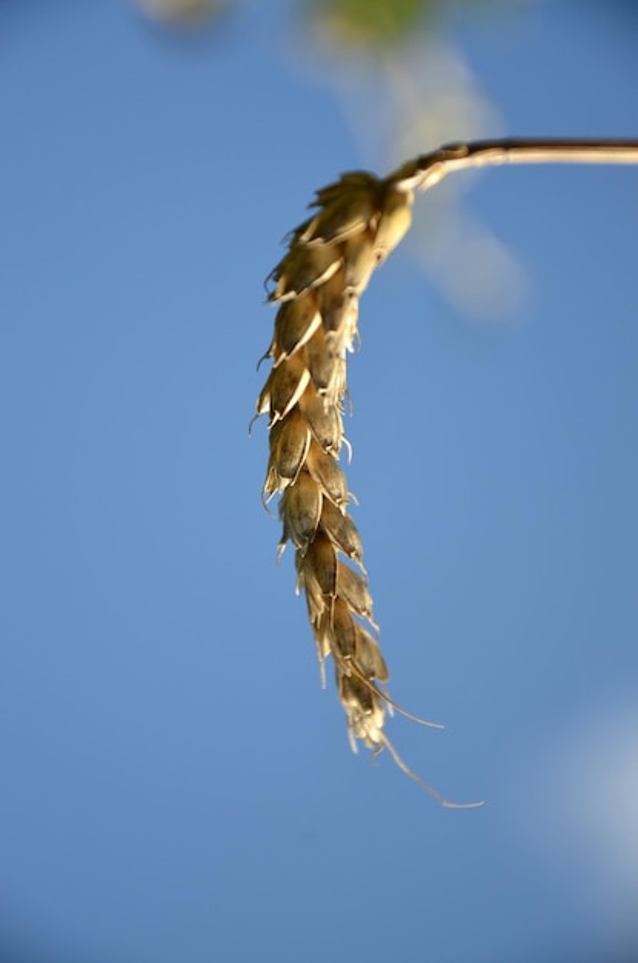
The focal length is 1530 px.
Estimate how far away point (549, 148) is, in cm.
19.6
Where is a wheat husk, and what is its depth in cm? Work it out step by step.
Location: (322, 439)
Edges: (322, 189), (354, 748)
Size in the image = √((354 - 322)² + (748 - 189)²) = 560 px
Actual size ≈ 8.3 cm
Depth = focal length · actual size / size in the image = 1530 · 8.3 / 560 = 22.7 cm
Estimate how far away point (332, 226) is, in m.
0.209
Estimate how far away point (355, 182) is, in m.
0.212
